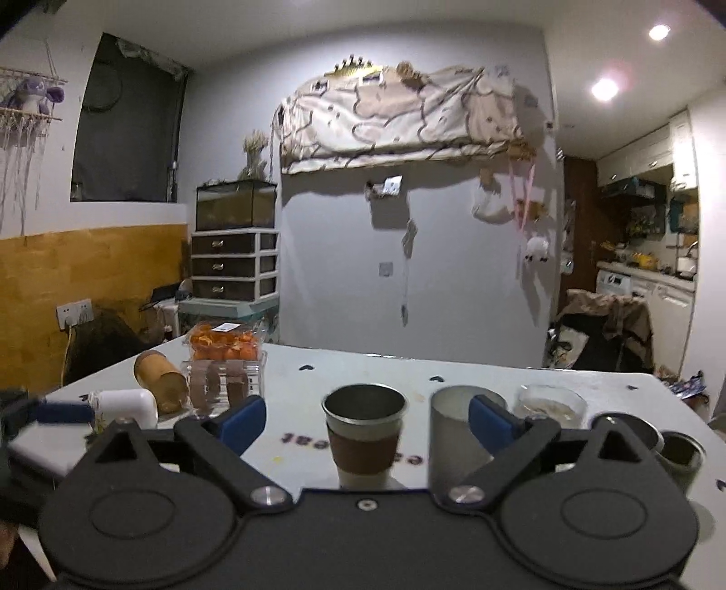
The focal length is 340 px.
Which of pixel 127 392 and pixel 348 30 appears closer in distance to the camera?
pixel 127 392

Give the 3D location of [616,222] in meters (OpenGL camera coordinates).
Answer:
(2.489, 0.936, -2.670)

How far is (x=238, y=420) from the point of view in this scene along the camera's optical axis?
0.109 m

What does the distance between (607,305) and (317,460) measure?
47.16 inches

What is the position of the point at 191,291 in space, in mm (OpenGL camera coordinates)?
(-775, 100, -1311)

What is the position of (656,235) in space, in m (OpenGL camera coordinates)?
(2.531, 0.702, -2.135)

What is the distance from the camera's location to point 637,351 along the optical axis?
1028 millimetres

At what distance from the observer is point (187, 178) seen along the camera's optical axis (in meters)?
1.437

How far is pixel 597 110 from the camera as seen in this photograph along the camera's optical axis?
61.00 inches

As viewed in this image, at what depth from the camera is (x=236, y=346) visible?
0.643 meters

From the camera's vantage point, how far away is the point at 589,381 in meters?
0.573

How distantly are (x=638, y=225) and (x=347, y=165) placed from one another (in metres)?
2.956

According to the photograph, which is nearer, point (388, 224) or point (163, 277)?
point (388, 224)

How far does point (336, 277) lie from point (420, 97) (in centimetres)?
80.0

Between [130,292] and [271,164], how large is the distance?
2.719 feet

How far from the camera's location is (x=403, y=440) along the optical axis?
42.4 cm

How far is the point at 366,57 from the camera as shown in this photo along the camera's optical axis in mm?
1113

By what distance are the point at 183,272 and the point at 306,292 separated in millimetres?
686

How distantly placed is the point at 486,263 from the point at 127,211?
1.487 m

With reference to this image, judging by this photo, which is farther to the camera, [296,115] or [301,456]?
[296,115]

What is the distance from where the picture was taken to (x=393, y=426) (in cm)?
29.4
